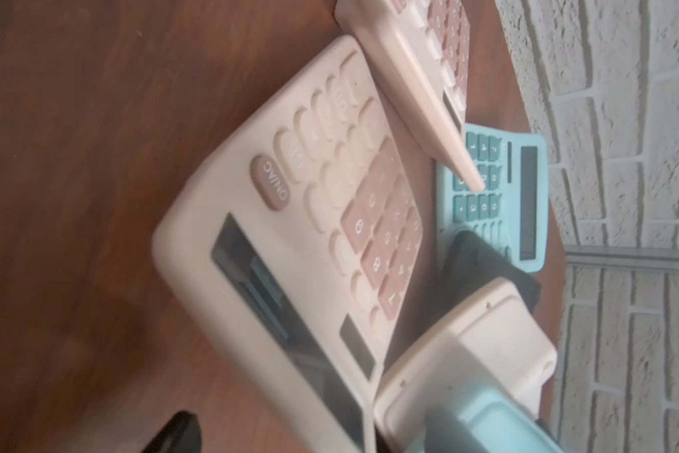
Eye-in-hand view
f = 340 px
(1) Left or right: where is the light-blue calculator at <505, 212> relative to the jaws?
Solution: right
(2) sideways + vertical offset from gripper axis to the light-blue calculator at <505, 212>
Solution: 16.3 cm right and 3.2 cm down
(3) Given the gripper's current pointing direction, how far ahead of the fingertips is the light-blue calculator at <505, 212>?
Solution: about 20.2 cm
